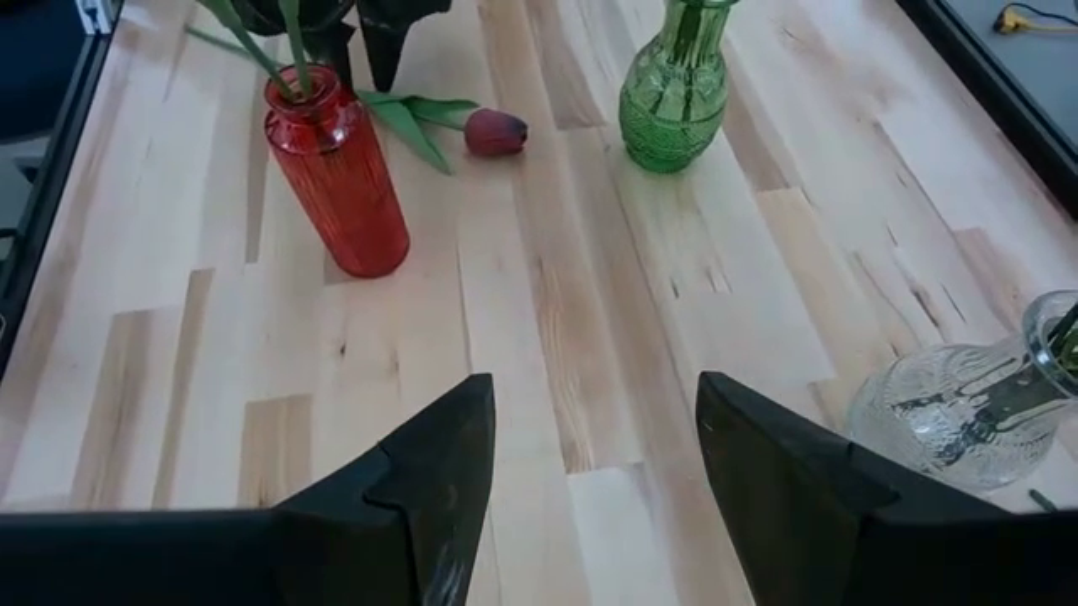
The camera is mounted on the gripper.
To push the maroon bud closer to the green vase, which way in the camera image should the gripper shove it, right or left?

right

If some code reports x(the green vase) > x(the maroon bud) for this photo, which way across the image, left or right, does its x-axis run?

right

